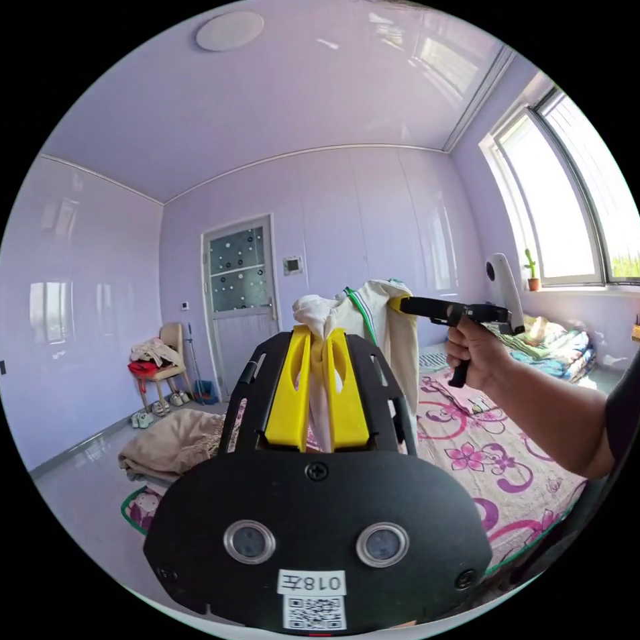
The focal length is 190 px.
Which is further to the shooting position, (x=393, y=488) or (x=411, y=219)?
(x=411, y=219)

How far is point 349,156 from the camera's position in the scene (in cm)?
155.1

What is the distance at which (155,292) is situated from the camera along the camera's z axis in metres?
1.94

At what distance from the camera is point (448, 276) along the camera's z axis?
1529 millimetres

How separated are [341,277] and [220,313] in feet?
4.51

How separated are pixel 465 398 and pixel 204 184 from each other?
330.6cm

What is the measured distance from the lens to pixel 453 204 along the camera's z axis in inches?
56.68

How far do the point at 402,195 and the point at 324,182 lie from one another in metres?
0.79

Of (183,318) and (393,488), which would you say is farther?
(183,318)

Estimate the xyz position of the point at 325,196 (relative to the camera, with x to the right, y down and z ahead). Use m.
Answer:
(0.047, -1.214, 1.635)

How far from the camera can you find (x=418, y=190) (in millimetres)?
1484

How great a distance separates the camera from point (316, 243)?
1.69 metres

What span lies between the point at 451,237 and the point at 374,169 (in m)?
1.04

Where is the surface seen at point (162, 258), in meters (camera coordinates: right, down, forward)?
(-2.176, -0.864, 1.985)

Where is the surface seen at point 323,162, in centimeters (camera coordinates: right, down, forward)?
(2.8, -168.5, 159.9)

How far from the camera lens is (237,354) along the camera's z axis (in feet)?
6.40

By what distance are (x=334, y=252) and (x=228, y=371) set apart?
1734 mm

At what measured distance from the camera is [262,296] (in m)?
1.84

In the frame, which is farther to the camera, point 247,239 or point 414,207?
point 247,239

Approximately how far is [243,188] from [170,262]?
133.5 cm

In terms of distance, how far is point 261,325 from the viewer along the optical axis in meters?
1.88

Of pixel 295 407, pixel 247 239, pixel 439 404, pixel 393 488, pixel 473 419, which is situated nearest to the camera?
pixel 393 488

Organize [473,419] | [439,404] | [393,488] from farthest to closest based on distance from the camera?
[439,404] > [473,419] > [393,488]
